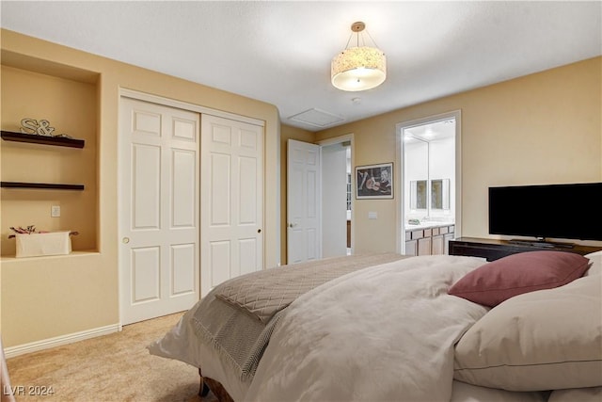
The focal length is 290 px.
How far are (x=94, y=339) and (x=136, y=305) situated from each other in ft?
1.39

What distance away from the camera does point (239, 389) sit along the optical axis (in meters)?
1.12

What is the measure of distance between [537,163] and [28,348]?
4.85 m

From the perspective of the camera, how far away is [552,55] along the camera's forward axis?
101 inches

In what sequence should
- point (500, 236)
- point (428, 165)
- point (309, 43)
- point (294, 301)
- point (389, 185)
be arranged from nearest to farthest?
1. point (294, 301)
2. point (309, 43)
3. point (500, 236)
4. point (389, 185)
5. point (428, 165)

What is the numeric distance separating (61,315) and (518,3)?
4186 millimetres

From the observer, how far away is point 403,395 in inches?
25.6

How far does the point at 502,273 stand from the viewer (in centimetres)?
104

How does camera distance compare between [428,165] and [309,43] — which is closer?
[309,43]

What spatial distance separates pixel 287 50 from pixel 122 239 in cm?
234

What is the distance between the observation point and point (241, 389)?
1.11m

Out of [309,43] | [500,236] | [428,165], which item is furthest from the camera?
[428,165]

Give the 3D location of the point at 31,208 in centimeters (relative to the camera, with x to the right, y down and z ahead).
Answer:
(-240, 7, 256)

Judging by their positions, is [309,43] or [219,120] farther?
[219,120]

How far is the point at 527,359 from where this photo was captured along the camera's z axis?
63 centimetres

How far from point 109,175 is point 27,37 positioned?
1.20 metres

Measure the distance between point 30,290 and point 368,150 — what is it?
4115 millimetres

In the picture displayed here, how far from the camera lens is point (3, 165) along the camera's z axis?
96.2 inches

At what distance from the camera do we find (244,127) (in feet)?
11.9

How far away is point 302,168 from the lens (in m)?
4.81

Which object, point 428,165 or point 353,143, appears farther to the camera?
point 428,165

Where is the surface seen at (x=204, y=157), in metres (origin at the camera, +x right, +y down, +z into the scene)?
(-1.10, -0.49, 3.29)

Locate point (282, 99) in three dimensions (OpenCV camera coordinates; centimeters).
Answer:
(-23, -129, 367)
